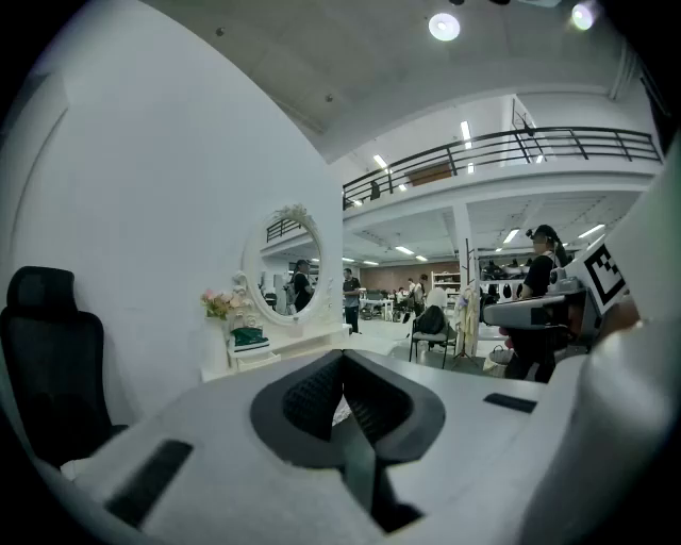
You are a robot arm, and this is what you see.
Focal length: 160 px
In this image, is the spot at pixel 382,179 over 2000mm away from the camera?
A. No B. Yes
B. Yes
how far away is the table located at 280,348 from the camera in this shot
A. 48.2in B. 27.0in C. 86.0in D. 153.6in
B. 27.0in
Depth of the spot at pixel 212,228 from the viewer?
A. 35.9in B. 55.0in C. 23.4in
C. 23.4in
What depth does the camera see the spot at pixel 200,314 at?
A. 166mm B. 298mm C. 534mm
C. 534mm
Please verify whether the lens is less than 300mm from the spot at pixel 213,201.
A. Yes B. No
B. No
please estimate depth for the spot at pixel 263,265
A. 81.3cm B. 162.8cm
A. 81.3cm
